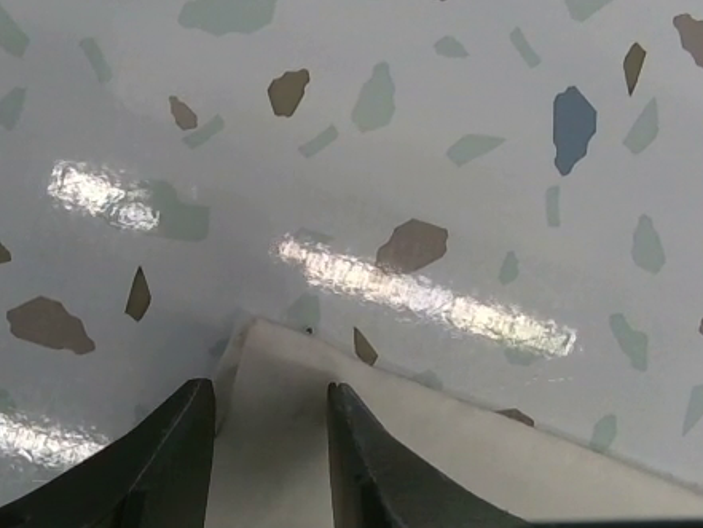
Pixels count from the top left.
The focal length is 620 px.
Is the spot at (39, 366) nearer the camera than the spot at (356, 461), or is it the reverse? Return JSON.
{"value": "spot at (356, 461)"}
How far away from the viewer does the spot at (396, 307) sit? (in cm) Return JSON.
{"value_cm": 15.9}
Need depth of the spot at (587, 153) from the camera. (in cm) Return JSON.
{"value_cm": 16.7}
Checking: how far is the spot at (314, 141) from my camera right now? (in cm) Return JSON.
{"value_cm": 15.2}
The spot at (628, 217) is how far from the camera? (in cm) Return JSON.
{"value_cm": 17.0}
Distance of the spot at (530, 386) from the lens? (in cm) Return JSON.
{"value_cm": 16.8}
Could you work out the distance between the spot at (628, 217) and the spot at (396, 307)? (in cm) Return JSON.
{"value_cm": 6.7}
